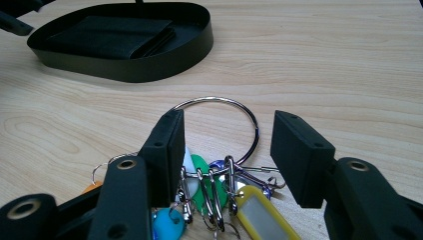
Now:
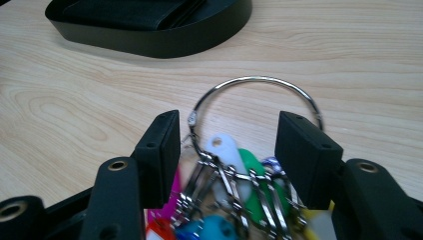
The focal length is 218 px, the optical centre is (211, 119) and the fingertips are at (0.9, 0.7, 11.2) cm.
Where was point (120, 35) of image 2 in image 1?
[96, 62]
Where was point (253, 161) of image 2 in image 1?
[203, 164]
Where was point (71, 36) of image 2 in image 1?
[51, 63]
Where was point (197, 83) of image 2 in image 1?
[162, 103]
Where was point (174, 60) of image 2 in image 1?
[144, 84]
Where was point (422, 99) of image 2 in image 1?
[333, 113]
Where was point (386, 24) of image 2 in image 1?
[314, 57]
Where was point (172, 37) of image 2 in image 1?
[143, 64]
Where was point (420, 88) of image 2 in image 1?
[333, 105]
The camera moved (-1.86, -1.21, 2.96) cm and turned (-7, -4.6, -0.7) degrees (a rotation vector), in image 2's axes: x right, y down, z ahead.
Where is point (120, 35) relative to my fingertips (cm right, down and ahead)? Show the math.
Match in image 1: (96, 62)
Lens distortion: small
With the camera's turn undone = (96, 62) rotated by (7, 4.6, 0.7) degrees = (114, 34)
Disparity in x = 114 − 120 = -6 px, too small to triangulate
Depth by eye ≈ 21.7 cm
Right of the camera = (x − centre x) × depth ÷ focal length = (120 − 211) × 21.7 ÷ 218 = -9.1 cm
Down from the camera = (y − centre y) × depth ÷ focal length = (35 − 119) × 21.7 ÷ 218 = -8.4 cm
Offset = (right, down, depth) − fingertips = (-9.1, -8.4, 21.7) − (0.9, 0.7, 11.2) = (-10.0, -9.1, 10.5) cm
If I closed now, would that point be between the fingertips? no
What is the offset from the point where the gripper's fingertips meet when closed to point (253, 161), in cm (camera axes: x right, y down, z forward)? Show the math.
Match in image 1: (203, 164)
Lens distortion: small
With the camera's turn undone = (203, 164) rotated by (7, 4.6, 0.7) degrees = (220, 137)
Disparity in x = 220 − 253 = -33 px
Pixels from centre = 220 − 211 = 9 px
Depth = (focal length × move right − pixels from centre × move ahead) ÷ disparity = (218 × (-1.86) − 9 × 2.96) ÷ (-33) = (-405.48 − 26.64) ÷ (-33) = -432.12 ÷ (-33) = 13.1 cm
Right of the camera = (x − centre x) × depth ÷ focal length = (253 − 211) × 13.1 ÷ 218 = 2.5 cm
Down from the camera = (y − centre y) × depth ÷ focal length = (161 − 119) × 13.1 ÷ 218 = 2.5 cm
Offset = (right, down, depth) − fingertips = (2.5, 2.5, 13.1) − (0.9, 0.7, 11.2) = (1.6, 1.8, 1.9) cm
If I closed now, would that point be between the fingertips? no
